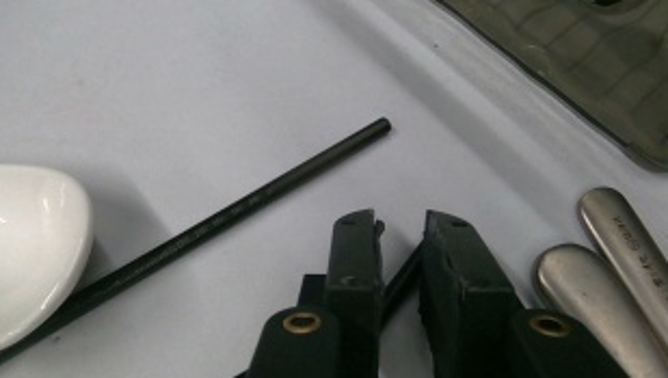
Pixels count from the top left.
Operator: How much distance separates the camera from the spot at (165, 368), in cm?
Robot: 10.5cm.
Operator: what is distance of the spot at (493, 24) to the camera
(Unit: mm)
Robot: 129mm.
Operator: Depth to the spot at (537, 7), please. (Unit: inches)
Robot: 4.5in.
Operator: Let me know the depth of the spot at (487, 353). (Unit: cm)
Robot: 6.8cm.
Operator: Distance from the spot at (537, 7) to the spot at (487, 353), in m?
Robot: 0.088m.
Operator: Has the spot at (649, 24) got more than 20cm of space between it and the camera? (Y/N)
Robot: N.
